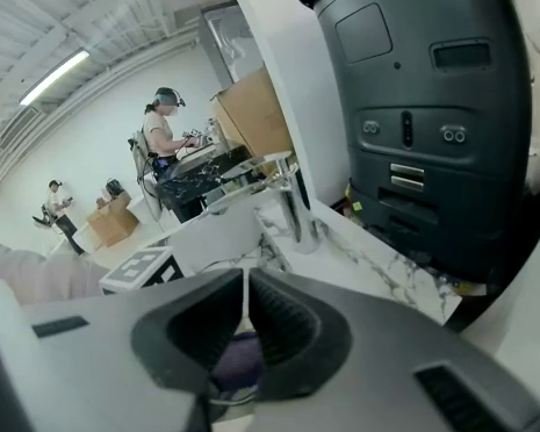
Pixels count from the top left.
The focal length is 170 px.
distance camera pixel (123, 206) Around 8.2 ft.
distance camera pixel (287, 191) Around 0.8 ft.
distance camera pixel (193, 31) Around 5.5 ft.
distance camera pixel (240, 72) Around 3.7 ft.
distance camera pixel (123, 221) Around 7.9 ft.
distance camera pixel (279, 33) Around 1.5 ft.
